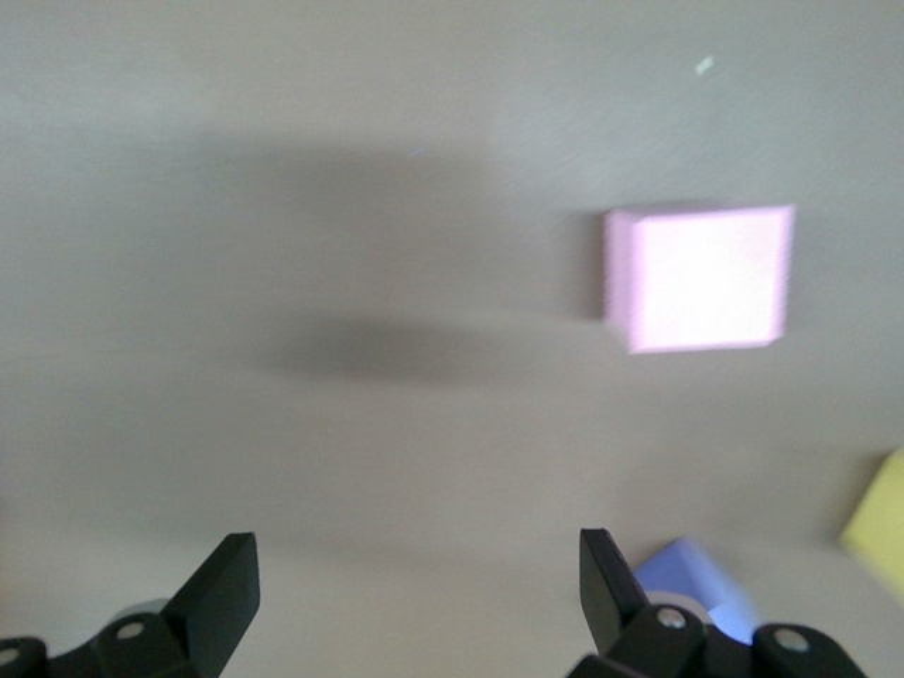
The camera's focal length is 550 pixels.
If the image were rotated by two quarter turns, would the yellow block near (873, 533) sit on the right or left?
left
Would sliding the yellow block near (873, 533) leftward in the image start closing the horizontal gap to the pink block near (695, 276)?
yes
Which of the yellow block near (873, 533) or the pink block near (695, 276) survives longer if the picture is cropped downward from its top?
the yellow block
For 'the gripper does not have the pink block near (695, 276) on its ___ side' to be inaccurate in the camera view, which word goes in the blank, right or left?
right
